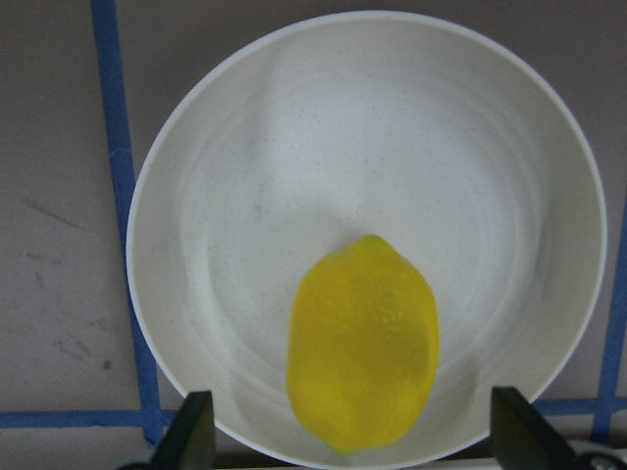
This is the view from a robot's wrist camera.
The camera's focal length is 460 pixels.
Relative to the camera, the spot at column 286, row 110 sits at a depth of 19.1 centimetres.
Relative to the camera, the spot at column 464, row 34 sits at a depth of 16.9 centimetres.
Relative to the camera, the spot at column 265, row 425 sits at a depth of 21.2 centimetres.
Relative to the camera, the spot at column 389, row 113 sits at a depth of 19.4 centimetres.
Relative to the camera, the spot at column 137, row 174 sits at a depth of 20.1 centimetres.
